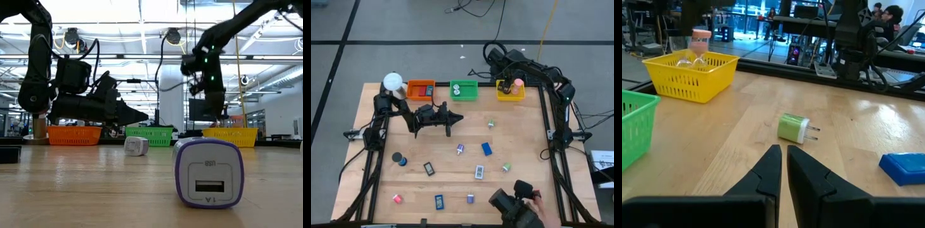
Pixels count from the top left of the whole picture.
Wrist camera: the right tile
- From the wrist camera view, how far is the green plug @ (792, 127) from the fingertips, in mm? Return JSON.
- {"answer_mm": 144}
